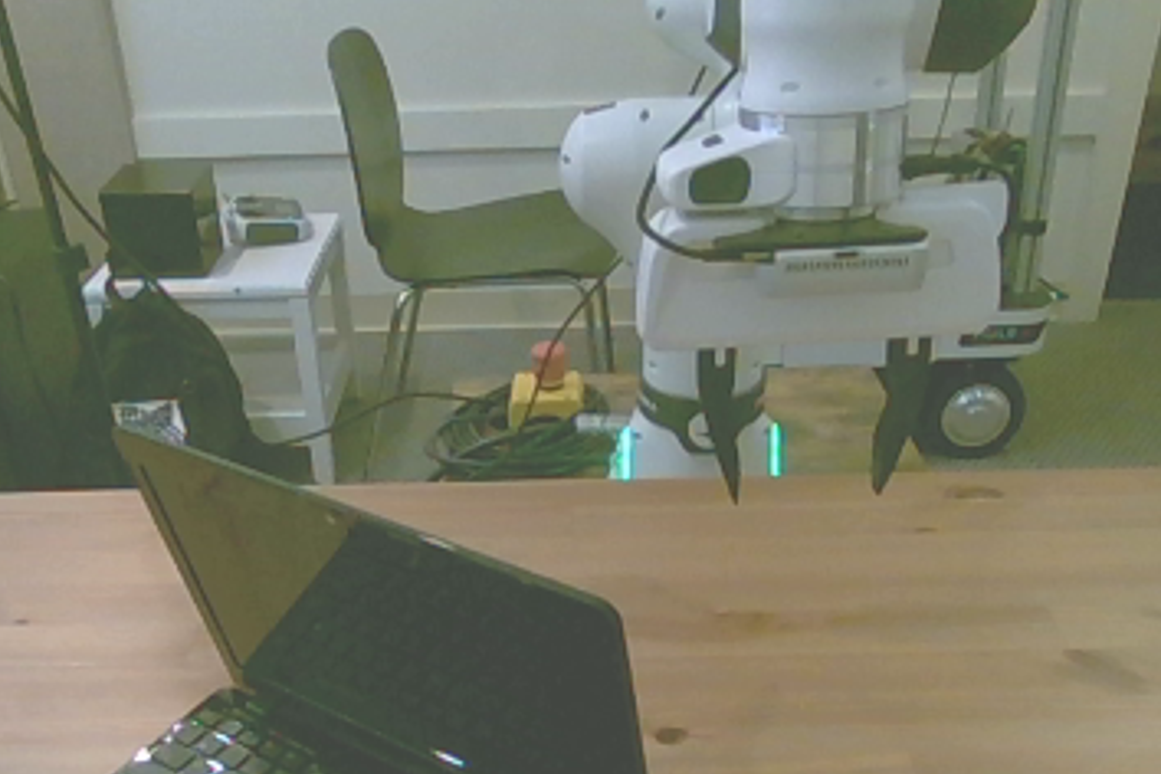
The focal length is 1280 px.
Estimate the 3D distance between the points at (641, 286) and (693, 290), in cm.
2.8
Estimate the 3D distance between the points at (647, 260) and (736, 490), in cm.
15.1
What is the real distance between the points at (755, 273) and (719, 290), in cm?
2.1
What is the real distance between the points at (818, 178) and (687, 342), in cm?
11.2
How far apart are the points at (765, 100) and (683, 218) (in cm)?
6.9
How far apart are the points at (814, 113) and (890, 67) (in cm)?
4.3
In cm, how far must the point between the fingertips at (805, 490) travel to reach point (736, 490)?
4.5
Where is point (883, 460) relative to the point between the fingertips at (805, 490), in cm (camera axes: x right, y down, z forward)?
4.1, -1.6, -2.2
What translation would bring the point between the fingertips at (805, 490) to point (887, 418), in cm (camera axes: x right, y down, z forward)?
3.9, -3.9, -3.4
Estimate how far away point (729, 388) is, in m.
0.727
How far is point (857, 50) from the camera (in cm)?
61.6
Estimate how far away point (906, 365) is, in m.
0.720
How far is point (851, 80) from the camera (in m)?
0.622
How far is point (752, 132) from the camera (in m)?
0.655
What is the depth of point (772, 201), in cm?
65.2
